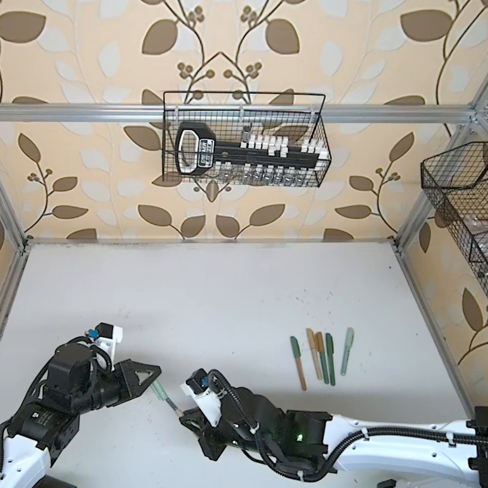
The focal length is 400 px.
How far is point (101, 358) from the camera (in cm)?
69.3
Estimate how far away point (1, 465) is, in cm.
51.5
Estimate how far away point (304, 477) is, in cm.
55.8
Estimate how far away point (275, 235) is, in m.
1.26
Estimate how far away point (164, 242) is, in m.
1.25
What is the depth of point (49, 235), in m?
1.28
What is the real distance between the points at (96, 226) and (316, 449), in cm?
92.5
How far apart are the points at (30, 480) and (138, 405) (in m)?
0.39
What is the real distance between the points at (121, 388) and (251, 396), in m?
0.23
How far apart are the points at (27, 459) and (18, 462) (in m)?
0.01
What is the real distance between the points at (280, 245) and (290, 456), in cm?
75.8
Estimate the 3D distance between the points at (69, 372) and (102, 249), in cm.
68.9
